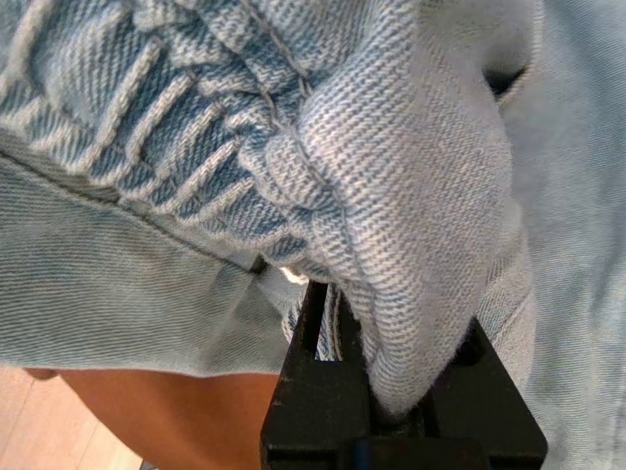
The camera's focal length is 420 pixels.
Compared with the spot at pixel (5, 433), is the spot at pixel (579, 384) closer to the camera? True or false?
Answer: True.
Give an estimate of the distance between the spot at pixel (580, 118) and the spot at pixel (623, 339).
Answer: 4.5 inches.
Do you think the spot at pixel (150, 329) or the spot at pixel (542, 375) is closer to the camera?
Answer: The spot at pixel (150, 329).
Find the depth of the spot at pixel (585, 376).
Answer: 8.0 inches.
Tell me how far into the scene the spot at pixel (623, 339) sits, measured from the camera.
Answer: 7.8 inches.
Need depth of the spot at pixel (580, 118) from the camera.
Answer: 8.1 inches.
